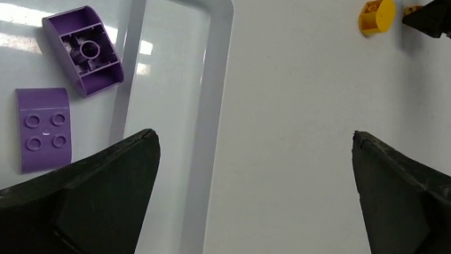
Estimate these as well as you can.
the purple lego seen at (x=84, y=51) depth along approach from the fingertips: 10.3 cm
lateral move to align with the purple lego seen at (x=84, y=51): Left 12.7 cm
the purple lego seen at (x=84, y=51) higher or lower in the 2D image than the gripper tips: Higher
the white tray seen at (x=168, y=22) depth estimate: 33.4 cm
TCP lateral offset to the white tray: Left 9.1 cm
